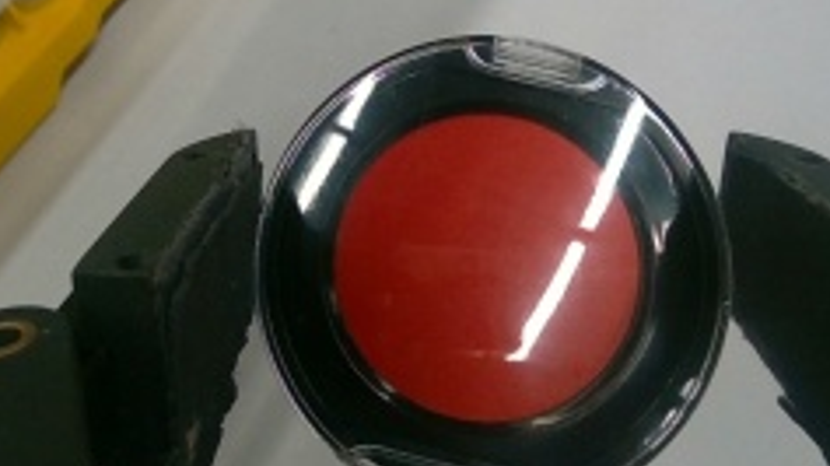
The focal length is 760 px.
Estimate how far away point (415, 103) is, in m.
0.09
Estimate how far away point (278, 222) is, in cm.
8.5
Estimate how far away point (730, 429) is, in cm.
20.5
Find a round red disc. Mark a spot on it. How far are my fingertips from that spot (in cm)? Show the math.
Where the fingertips would meet: pixel (488, 187), depth: about 11.4 cm
Round red disc: pixel (488, 250), depth: about 8.4 cm
Ahead = object depth - fingertip depth = 8.4 - 11.4 = -3.0 cm
Right of the fingertips: about -0.3 cm
Down from the fingertips: about 0.5 cm
Straight-line distance = sqrt(ahead^2 + right^2 + down^2) = sqrt((-3.0)^2 + (-0.3)^2 + 0.5^2) = 3.1 cm
